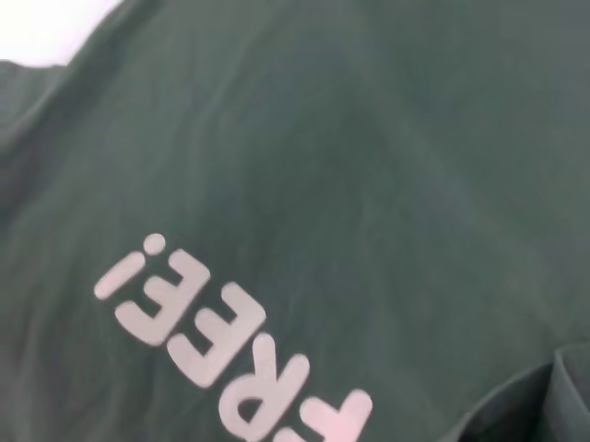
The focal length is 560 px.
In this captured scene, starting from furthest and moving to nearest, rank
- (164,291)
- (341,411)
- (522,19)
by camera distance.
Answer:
(522,19) → (164,291) → (341,411)

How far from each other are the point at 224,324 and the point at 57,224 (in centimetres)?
14.0

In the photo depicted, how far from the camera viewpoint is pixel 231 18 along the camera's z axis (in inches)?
16.95

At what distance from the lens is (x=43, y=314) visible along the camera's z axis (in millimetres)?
335

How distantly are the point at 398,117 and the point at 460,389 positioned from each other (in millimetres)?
171

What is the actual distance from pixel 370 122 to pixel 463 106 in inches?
2.28

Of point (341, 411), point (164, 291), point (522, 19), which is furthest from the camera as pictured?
point (522, 19)

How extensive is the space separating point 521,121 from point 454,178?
56 mm

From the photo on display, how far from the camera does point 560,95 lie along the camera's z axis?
34.0 centimetres

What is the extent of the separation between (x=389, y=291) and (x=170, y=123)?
19.6cm

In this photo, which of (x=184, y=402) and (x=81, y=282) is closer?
(x=184, y=402)

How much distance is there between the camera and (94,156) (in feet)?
1.270

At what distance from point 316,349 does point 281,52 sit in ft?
0.724

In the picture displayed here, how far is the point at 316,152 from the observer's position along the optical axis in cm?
35.4

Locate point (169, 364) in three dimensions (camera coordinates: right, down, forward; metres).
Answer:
(-0.071, 0.077, 0.305)

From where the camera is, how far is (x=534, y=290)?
11.27 inches

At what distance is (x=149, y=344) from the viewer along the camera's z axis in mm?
313

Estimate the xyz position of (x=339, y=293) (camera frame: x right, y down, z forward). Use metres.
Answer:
(0.022, 0.038, 0.305)

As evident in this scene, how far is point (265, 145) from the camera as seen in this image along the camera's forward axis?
1.197ft

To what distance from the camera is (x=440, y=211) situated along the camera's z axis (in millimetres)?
318

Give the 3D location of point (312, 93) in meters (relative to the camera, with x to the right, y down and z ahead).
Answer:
(0.009, -0.088, 0.379)

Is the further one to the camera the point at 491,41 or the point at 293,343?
the point at 491,41
